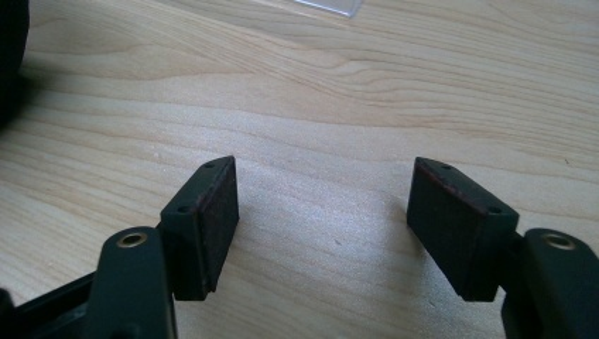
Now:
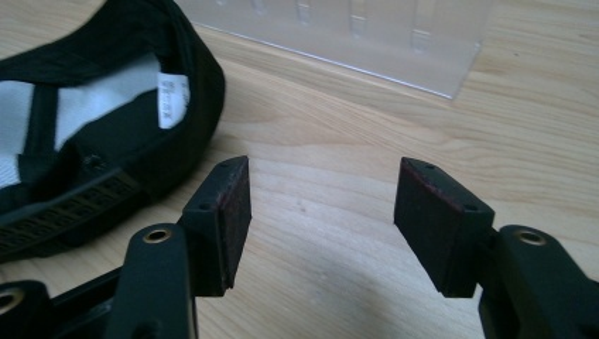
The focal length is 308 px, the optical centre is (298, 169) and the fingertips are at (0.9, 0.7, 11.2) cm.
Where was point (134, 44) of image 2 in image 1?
out of view
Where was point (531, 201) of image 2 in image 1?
[430, 125]
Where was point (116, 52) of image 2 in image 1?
out of view
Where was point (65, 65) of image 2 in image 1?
out of view
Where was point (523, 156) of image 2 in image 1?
[423, 76]
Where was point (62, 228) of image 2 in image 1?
out of view
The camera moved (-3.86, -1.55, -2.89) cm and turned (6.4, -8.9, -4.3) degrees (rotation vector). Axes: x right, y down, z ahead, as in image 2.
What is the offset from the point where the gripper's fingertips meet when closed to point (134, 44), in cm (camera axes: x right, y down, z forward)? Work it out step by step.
Match in image 1: out of view, so can't triangulate
Depth by eye ≈ 20.8 cm
Right of the camera = (x - centre x) × depth / focal length = (134 - 298) × 20.8 / 308 = -11.1 cm
Down from the camera = (y - centre y) × depth / focal length = (44 - 169) × 20.8 / 308 = -8.4 cm
From the fingertips = (right, down, depth) - fingertips = (-11.1, -8.4, 20.8) - (0.9, 0.7, 11.2) = (-12.0, -9.1, 9.6) cm
Between the fingers? no
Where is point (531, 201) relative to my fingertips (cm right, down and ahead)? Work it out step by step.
Match in image 1: (430, 125)
Lens distortion: small
Corrected for the turn = (430, 125) rotated by (-6.4, 8.9, 4.3) degrees = (492, 170)
Shift in x = 492 - 531 = -39 px
Pixels from centre = 492 - 298 = 194 px
Depth = (focal length × move right - pixels from centre × move ahead) / shift = (308 × (-3.86) - 194 × (-2.89)) / (-39) = (-1188.88 - (-560.66)) / (-39) = -628.22 / (-39) = 16.1 cm
Right of the camera = (x - centre x) × depth / focal length = (531 - 298) × 16.1 / 308 = 12.2 cm
Down from the camera = (y - centre y) × depth / focal length = (201 - 169) × 16.1 / 308 = 1.7 cm
From the fingertips = (right, down, depth) - fingertips = (12.2, 1.7, 16.1) - (0.9, 0.7, 11.2) = (11.3, 1.0, 4.9) cm
Between the fingers? no
